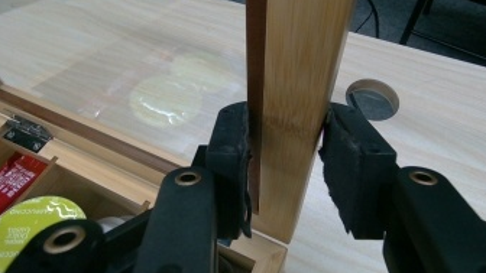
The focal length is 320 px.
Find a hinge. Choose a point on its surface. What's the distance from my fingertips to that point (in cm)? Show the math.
Where the fingertips would meet: pixel (283, 124), depth ~ 11.2 cm
Hinge: pixel (28, 133), depth ~ 20.6 cm
Forward = object depth - fingertip depth = 20.6 - 11.2 = 9.4 cm
Right of the fingertips ~ -16.1 cm
Down from the fingertips ~ 1.1 cm
Total distance = sqrt(forward**2 + right**2 + down**2) = sqrt(9.4**2 + (-16.1)**2 + 1.1**2) = 18.7 cm
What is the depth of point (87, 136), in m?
0.18
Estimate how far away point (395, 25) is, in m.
1.28
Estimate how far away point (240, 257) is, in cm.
16.3
